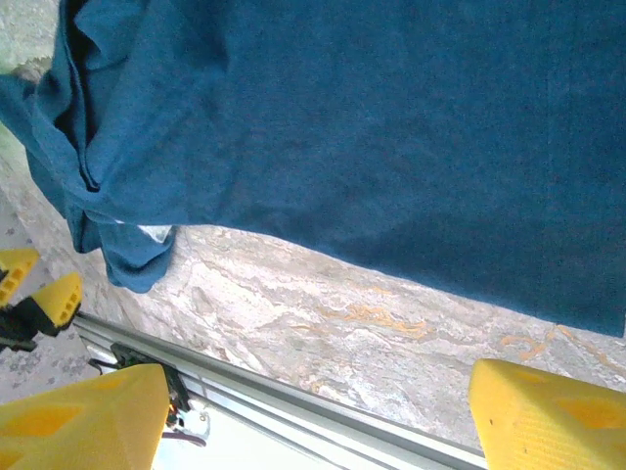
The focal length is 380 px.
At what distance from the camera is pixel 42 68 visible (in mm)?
345

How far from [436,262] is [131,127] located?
7.18 inches

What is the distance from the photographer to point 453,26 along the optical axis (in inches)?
5.17

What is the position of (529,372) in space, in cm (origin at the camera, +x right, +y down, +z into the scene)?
(4.7, 3.0, 8.2)

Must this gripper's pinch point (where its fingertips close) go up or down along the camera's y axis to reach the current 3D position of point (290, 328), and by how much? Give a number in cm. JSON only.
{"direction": "down", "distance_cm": 3.2}

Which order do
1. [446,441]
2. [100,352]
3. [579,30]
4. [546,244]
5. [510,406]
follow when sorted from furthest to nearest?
1. [100,352]
2. [446,441]
3. [546,244]
4. [579,30]
5. [510,406]

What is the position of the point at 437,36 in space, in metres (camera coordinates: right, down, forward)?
(0.044, -0.071, 0.136)

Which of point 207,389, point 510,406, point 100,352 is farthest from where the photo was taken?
point 100,352

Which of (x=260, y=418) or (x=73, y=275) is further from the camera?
(x=73, y=275)

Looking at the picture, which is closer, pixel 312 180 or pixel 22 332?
pixel 312 180

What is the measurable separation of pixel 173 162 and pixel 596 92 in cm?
21.9

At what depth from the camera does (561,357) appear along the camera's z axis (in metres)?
0.161

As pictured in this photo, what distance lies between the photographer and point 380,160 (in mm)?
171

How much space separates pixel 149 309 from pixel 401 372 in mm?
331

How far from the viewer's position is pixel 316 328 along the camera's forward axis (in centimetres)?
26.0

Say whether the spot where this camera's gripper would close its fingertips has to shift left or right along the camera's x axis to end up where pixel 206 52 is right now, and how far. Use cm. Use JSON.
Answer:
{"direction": "left", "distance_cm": 5.5}

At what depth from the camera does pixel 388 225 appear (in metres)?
0.179

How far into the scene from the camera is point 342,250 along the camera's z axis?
201 mm

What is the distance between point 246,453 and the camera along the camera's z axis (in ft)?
1.502

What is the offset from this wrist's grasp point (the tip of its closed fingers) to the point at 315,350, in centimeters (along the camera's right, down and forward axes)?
(0.0, 4.6, 17.9)

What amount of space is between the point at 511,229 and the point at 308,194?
0.100m

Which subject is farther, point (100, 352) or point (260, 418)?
point (100, 352)

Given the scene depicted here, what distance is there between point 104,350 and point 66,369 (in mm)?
145

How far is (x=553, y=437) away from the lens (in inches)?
2.48

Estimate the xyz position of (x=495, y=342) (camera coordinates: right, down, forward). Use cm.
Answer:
(8.5, 5.0, 17.7)

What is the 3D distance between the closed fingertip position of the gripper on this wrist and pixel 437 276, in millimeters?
96

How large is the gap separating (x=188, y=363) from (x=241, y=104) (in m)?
0.344
